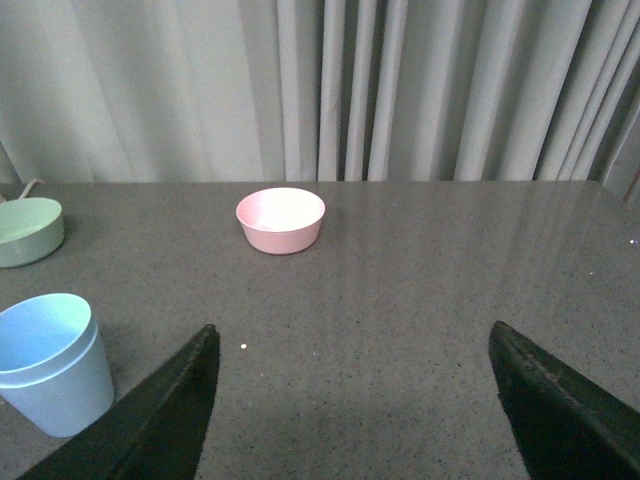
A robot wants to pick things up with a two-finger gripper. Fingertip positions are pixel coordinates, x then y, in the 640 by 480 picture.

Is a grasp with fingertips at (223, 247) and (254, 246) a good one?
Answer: No

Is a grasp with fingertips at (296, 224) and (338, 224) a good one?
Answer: Yes

